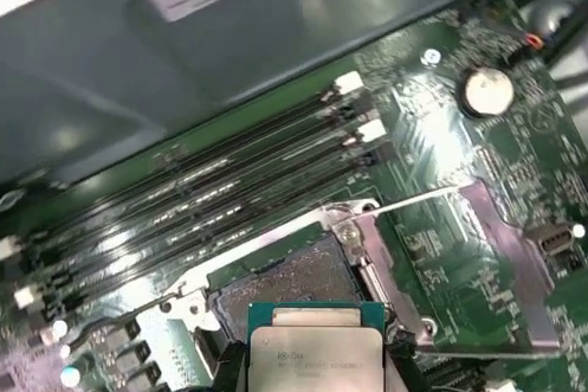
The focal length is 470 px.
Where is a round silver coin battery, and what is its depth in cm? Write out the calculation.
Pixel: (488, 89)
Opposite edges: (458, 92), (514, 92)
Size in pixels = 514 - 458 = 56 px
True size: about 2.3 cm
Distance from the camera = focal length * true size / size in pixels = 470 * 2.3 / 56 = 19.3 cm
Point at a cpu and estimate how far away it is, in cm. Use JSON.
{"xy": [314, 370], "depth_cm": 15.1}
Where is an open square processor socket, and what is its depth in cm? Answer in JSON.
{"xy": [290, 282], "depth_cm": 19.4}
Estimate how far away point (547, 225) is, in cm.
19.8
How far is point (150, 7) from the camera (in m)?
0.087
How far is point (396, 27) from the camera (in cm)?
20.1
